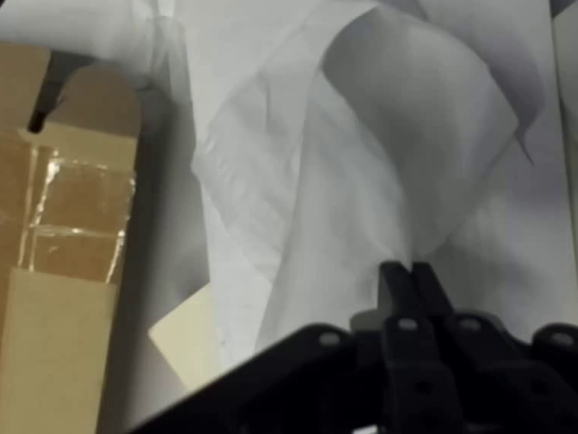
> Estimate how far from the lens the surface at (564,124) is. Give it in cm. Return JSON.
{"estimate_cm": 19.3}
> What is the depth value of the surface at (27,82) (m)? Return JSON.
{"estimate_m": 0.238}
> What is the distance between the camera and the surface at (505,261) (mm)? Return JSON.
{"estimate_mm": 196}
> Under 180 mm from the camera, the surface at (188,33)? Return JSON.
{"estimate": false}
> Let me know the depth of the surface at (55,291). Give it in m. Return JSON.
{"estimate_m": 0.233}
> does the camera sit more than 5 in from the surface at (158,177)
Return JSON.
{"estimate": true}
